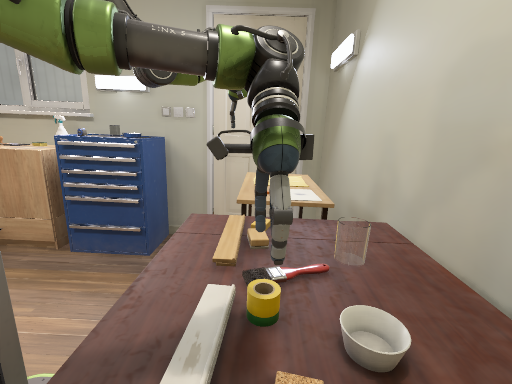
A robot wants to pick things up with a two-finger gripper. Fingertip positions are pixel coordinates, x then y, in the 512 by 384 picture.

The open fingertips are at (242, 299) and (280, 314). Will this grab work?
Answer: Yes

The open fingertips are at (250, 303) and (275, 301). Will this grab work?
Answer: No

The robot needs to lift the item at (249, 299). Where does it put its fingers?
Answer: [[241, 301], [285, 304]]

